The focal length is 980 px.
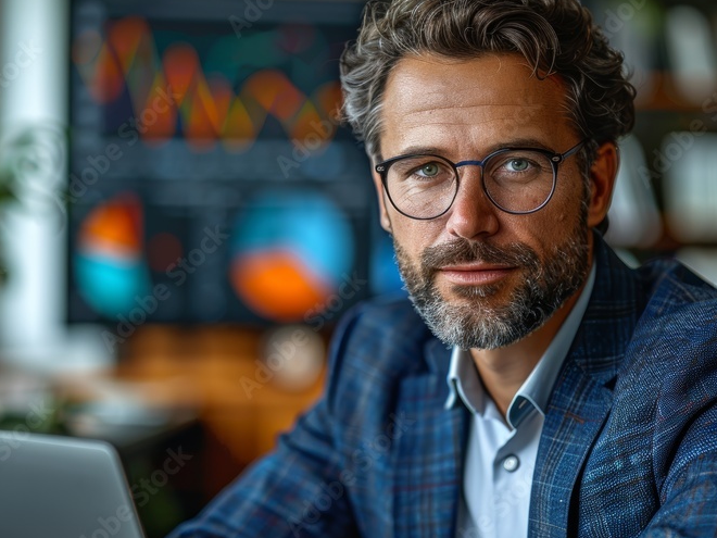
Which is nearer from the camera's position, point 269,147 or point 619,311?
point 619,311

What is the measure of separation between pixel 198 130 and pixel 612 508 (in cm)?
253

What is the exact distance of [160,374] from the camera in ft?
11.6

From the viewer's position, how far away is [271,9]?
3.40 meters

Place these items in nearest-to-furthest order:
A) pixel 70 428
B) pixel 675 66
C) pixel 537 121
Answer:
pixel 537 121 < pixel 70 428 < pixel 675 66

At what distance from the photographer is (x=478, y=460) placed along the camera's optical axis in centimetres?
140

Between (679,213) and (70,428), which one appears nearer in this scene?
(70,428)

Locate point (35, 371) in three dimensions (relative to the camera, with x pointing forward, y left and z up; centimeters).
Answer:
(334, 108, -34)

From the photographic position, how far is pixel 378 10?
146 centimetres

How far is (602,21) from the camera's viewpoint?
3.21 m

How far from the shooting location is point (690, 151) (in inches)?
128

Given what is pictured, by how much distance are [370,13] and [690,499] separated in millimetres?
828

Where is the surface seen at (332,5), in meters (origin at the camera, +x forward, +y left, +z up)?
(3.41, 0.09, 0.91)

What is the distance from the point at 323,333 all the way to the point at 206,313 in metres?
0.42

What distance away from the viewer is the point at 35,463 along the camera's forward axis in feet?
3.12

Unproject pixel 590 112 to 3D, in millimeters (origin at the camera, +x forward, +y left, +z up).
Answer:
(1322, -314, 212)

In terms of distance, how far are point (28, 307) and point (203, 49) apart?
1078 millimetres

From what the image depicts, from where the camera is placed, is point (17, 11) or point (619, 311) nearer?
point (619, 311)

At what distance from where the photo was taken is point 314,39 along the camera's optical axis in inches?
135

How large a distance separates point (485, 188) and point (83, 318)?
7.91ft

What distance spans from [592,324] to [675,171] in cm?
216

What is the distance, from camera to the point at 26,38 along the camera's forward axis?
3442 mm

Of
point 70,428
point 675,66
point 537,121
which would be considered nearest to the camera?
point 537,121
